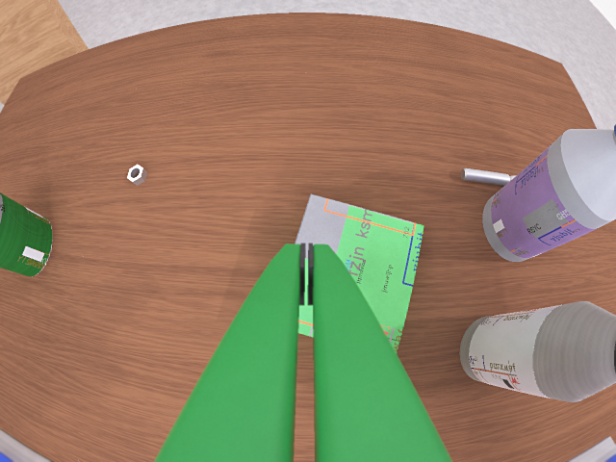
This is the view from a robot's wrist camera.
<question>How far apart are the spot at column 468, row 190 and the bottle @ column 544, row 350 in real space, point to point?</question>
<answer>About 16.5 centimeters</answer>
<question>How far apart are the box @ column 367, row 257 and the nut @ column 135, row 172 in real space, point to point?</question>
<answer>About 22.0 centimeters</answer>
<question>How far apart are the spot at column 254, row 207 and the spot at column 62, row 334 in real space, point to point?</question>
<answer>About 22.2 centimeters</answer>
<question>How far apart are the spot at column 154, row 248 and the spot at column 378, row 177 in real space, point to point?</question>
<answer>About 19.6 centimeters</answer>
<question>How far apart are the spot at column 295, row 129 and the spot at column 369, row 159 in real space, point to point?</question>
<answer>About 7.1 centimeters</answer>
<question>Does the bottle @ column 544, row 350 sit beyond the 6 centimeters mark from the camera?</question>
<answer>Yes</answer>
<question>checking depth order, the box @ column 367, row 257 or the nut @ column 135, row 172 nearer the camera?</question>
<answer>The box</answer>
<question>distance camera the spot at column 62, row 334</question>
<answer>About 19.9 centimeters</answer>
